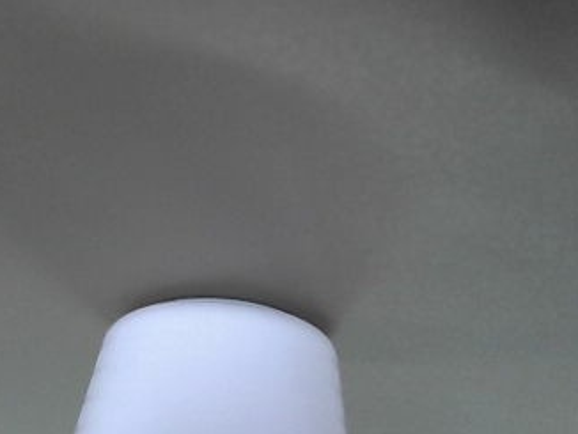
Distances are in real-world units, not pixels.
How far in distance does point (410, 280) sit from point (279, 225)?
0.04 metres

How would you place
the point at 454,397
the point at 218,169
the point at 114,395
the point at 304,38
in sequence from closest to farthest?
the point at 304,38
the point at 218,169
the point at 114,395
the point at 454,397

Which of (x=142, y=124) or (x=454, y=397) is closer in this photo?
(x=142, y=124)

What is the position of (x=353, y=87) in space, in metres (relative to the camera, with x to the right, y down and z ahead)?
(0.009, -0.017, 0.109)

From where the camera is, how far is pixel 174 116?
117 mm

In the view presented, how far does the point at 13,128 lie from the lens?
0.402ft

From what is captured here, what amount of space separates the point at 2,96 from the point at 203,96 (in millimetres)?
29

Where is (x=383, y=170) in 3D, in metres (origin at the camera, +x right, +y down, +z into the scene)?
(0.015, -0.007, 0.129)

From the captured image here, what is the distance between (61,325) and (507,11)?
0.481ft

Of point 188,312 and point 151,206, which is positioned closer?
point 151,206

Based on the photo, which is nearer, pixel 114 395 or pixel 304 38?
pixel 304 38

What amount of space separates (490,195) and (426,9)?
4.8 centimetres

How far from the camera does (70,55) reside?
0.348 feet

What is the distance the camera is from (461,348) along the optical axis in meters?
0.20

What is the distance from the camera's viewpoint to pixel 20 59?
0.351 ft

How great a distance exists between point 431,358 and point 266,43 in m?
0.13

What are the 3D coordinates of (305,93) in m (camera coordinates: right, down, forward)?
(0.002, -0.017, 0.111)

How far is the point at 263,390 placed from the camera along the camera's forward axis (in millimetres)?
161

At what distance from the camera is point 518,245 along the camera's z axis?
150 mm

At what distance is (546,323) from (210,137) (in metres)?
0.10

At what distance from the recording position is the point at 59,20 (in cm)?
10.0

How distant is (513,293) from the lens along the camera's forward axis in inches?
6.72

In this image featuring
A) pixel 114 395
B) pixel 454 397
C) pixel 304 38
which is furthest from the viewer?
pixel 454 397
